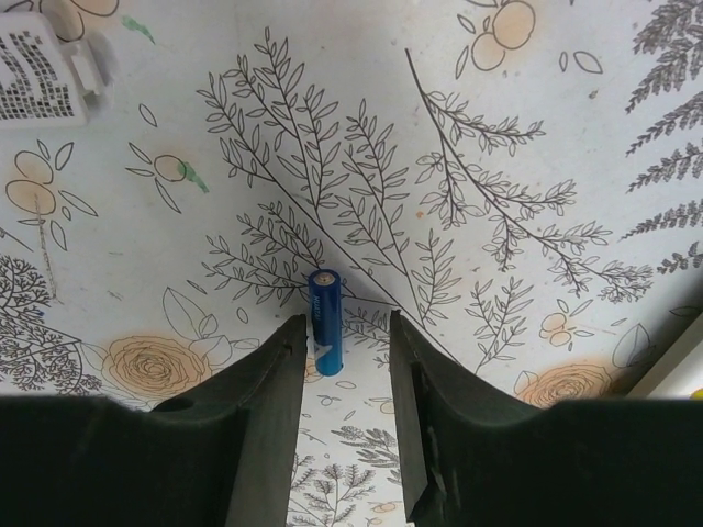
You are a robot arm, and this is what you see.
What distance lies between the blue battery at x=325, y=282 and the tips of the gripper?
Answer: 2.1 cm
